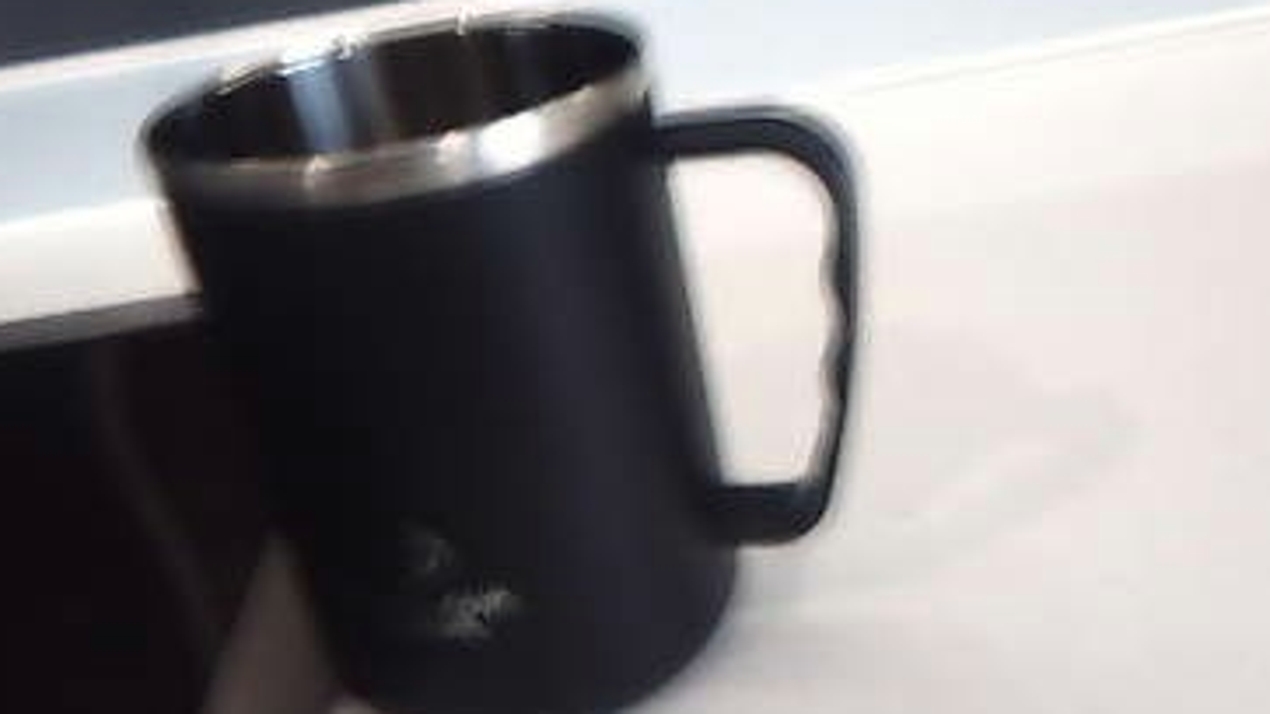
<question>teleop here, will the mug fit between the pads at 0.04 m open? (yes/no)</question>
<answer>no</answer>
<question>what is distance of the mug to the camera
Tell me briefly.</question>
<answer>The camera is 0.239 m from the mug.</answer>
